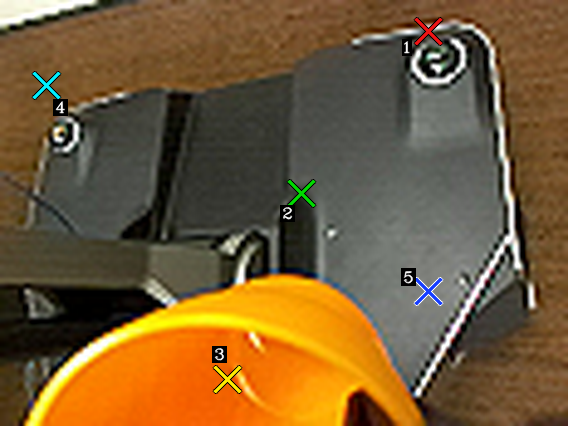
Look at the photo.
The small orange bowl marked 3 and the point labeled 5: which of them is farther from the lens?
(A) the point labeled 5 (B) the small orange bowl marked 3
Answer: (A)
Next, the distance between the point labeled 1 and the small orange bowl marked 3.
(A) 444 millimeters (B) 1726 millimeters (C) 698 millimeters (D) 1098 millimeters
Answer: (A)
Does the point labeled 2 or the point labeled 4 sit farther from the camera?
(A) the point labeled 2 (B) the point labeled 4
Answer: (B)
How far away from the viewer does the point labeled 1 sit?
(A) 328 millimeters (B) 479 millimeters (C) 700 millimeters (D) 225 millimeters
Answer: (B)
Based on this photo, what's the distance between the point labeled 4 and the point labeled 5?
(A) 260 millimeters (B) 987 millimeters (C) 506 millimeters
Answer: (B)
